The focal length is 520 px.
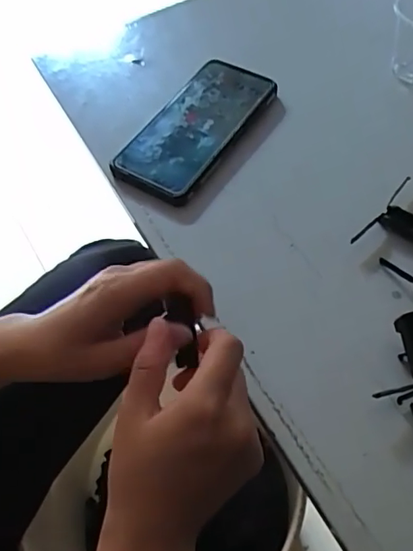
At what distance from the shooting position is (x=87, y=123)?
1.719 ft

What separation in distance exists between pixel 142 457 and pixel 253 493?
47.3 cm

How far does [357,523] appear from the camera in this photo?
30.6cm

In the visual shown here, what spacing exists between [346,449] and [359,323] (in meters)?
0.095

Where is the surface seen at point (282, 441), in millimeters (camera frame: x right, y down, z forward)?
(50, 108, 336)

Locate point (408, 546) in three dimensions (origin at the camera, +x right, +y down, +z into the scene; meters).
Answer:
(0.118, 0.158, 0.297)

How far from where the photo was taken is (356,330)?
380 millimetres

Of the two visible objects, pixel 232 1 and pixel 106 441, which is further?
pixel 106 441

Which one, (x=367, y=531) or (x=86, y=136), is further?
(x=86, y=136)

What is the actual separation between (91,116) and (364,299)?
326 mm

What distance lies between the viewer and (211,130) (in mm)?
478

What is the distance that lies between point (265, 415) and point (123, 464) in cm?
10.9

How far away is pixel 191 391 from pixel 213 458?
36 mm

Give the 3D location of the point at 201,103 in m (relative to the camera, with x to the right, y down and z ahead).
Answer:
(-0.005, -0.164, 0.495)

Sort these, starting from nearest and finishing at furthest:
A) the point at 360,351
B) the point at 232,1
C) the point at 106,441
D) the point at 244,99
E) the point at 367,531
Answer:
the point at 367,531 → the point at 360,351 → the point at 244,99 → the point at 232,1 → the point at 106,441

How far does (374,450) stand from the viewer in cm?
32.5

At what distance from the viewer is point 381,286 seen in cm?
39.0

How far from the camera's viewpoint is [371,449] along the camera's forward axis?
326mm

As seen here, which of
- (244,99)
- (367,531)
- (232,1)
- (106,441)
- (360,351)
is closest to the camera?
(367,531)

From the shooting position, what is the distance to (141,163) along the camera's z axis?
459 millimetres

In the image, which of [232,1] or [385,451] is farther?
[232,1]

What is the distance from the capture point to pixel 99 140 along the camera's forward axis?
0.514 meters

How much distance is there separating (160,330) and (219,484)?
8.8 centimetres
